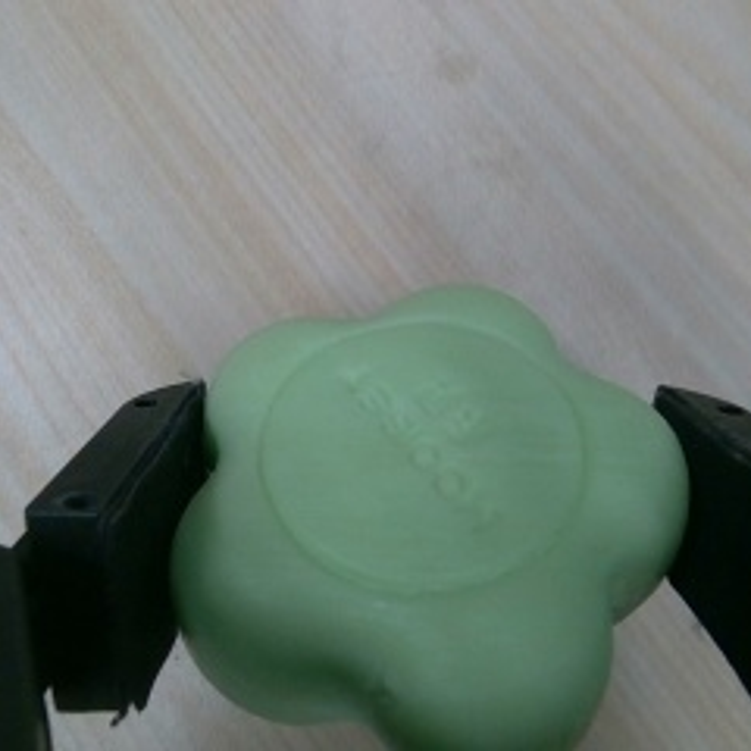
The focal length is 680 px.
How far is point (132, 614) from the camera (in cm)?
6.8
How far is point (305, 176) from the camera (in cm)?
14.0
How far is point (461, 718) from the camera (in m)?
0.061
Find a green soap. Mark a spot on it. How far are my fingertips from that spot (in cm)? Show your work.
Where the fingertips would meet: pixel (412, 414), depth ≈ 11.2 cm
Green soap: pixel (430, 527), depth ≈ 6.8 cm
Ahead = object depth − fingertip depth = 6.8 − 11.2 = -4.4 cm
Right of the fingertips ≈ -0.2 cm
Down from the fingertips ≈ 0.9 cm
Distance = √(ahead² + right² + down²) = √((-4.4)² + (-0.2)² + 0.9²) = 4.5 cm
